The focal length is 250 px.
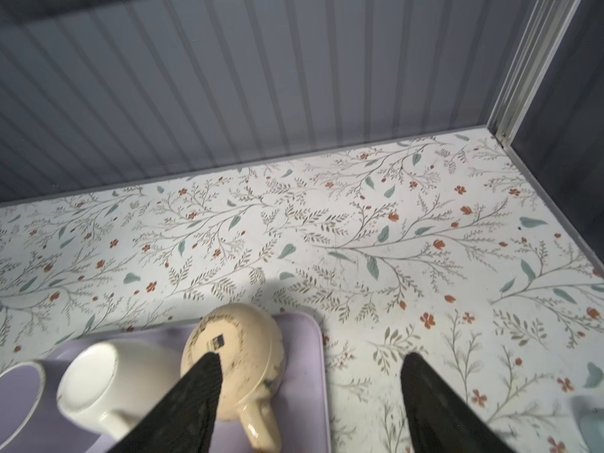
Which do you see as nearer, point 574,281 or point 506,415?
point 506,415

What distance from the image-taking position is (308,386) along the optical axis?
28.4 cm

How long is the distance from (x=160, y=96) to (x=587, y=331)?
2.222ft

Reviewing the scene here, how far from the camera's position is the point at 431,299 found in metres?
0.313

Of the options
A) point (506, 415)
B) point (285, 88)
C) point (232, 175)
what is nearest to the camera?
point (506, 415)

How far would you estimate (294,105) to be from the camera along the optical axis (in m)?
0.472

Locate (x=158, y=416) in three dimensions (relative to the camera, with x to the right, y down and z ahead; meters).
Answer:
(-0.036, 0.045, 0.066)

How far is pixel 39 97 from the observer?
46.7 centimetres

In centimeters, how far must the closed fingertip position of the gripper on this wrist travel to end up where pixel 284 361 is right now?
19.3

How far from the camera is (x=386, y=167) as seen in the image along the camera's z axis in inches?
17.91

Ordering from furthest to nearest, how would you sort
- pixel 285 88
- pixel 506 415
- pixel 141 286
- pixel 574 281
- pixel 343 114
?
pixel 343 114 > pixel 285 88 > pixel 141 286 > pixel 574 281 > pixel 506 415

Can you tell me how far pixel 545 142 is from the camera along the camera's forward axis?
1.306 ft

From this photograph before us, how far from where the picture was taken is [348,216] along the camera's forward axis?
1.347 feet

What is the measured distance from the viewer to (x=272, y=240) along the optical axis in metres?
0.413

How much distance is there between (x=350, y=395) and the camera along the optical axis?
0.274m

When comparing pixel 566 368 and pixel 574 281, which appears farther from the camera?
pixel 574 281

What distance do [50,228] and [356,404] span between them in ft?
2.142

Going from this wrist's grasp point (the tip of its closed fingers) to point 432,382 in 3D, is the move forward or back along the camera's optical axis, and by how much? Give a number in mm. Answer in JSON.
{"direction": "back", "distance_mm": 21}

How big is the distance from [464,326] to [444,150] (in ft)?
0.977

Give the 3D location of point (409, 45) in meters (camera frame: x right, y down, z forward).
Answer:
(0.172, -0.271, 0.392)

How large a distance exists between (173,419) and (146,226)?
49.7 centimetres

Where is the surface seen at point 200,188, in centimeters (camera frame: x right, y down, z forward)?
(-20.4, -7.2, 52.0)

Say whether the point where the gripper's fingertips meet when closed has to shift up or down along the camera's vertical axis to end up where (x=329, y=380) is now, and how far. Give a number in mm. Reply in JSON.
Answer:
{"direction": "down", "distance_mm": 113}

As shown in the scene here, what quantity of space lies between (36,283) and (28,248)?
10.5cm

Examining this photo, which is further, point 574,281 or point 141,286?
point 141,286

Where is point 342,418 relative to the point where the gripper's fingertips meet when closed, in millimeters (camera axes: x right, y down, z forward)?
(40, 137, 169)

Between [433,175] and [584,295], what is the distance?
0.234m
